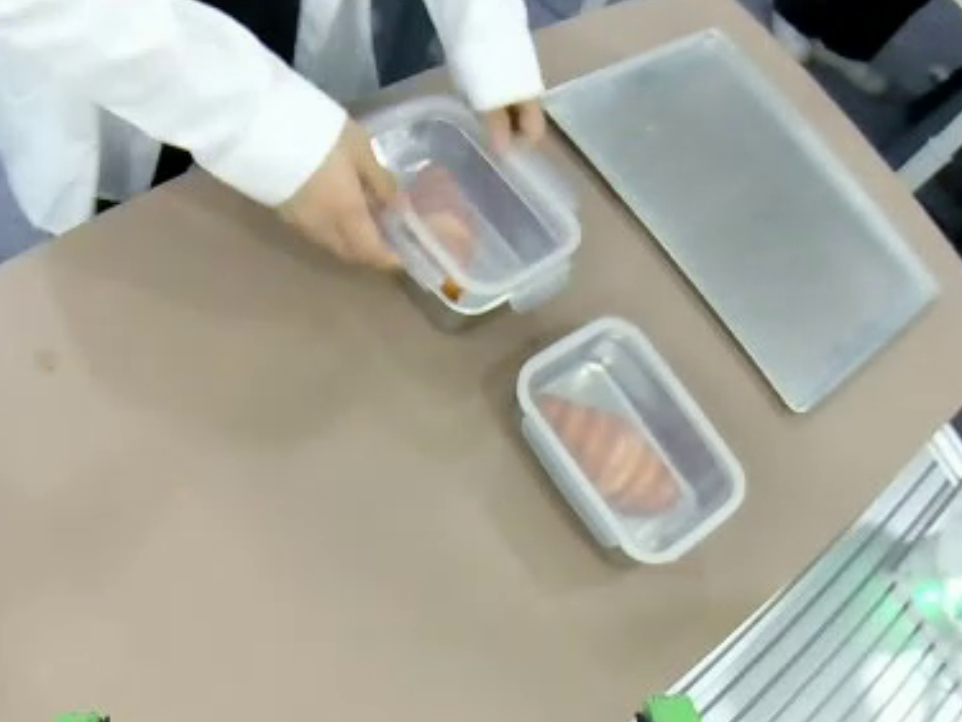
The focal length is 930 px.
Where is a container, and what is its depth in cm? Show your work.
Pixel: (628, 446)
Edge pixels: (552, 346), (698, 540)
Apparent span = sqrt((698 - 552)^2 + (540 - 346)^2) = 243 px
Real span ≈ 19.3 cm
Distance = focal length * real span / apparent span = 930 * 19.3 / 243 = 73.9 cm
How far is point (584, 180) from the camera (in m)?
0.864
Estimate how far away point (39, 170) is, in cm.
76.7
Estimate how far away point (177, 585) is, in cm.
66.9
